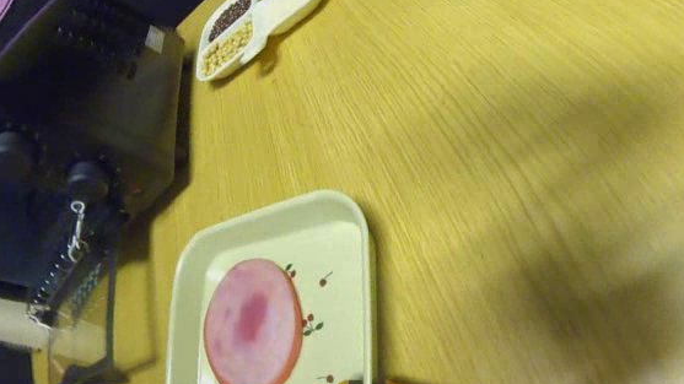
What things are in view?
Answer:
A black appliance with knobs, a divided dish with small pieces in it, and a cherry-patterned tray holding a pink round slice are on a wood-grain surface.
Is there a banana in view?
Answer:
No, there is no banana in view.
Could you estimate how far the cream tray at pixel (346,243) is from the camera? Reply in plain English.
Answer:
19.4 cm.
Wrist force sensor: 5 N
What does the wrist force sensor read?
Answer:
It reads 5 N.
Checking: how far is the black toaster oven at pixel (64,139) from my camera right now? Reply in plain English.
Answer:
Around 23.1 cm.
Please compare the spot at pixel (610,139) and the white divided dish at pixel (262,12) and say which is nearer to the camera. Reply in plain English.
Answer:
The spot at pixel (610,139) sits closer.
What's the z-distance of the spot at (129,306) from the camera? Reply in plain English.
Answer:
Around 31.7 cm.
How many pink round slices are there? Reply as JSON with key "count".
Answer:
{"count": 1}
